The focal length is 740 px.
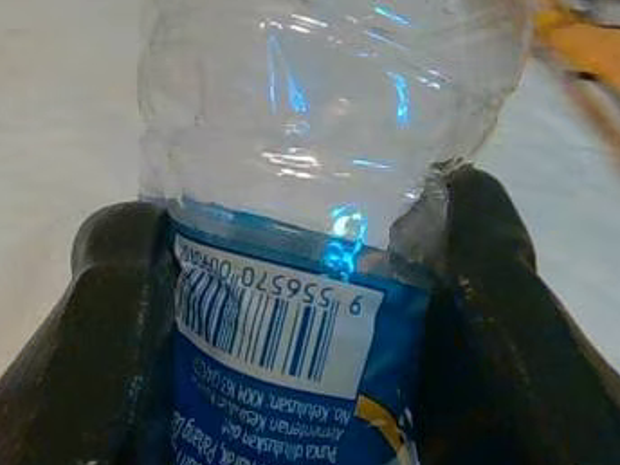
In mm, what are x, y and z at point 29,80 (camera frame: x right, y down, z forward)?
(-173, -94, 435)

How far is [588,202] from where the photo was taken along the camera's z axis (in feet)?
1.350

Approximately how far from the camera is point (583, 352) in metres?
0.069

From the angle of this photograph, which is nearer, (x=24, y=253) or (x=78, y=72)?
(x=24, y=253)

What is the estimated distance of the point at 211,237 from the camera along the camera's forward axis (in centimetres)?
7.8

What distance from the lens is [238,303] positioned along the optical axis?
7.5 cm

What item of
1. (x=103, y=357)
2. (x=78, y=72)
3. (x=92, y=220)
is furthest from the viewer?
(x=78, y=72)

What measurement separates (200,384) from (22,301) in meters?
0.239

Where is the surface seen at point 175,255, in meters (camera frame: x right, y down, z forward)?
(-0.015, 0.002, 0.079)

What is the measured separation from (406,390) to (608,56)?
0.519 metres

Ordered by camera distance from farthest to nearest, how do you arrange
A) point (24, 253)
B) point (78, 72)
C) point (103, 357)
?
point (78, 72) → point (24, 253) → point (103, 357)

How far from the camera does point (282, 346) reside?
74 millimetres

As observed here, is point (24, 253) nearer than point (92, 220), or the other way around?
point (92, 220)

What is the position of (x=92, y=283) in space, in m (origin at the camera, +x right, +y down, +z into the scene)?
(-0.021, 0.005, 0.070)

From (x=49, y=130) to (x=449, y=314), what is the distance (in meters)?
0.360

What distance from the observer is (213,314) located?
76mm

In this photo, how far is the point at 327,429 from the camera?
7.6 cm

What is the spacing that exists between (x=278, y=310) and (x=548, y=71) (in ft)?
1.683

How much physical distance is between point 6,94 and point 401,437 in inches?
15.81

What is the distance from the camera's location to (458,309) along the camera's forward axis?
0.243 ft

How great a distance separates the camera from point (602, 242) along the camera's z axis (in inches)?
15.08
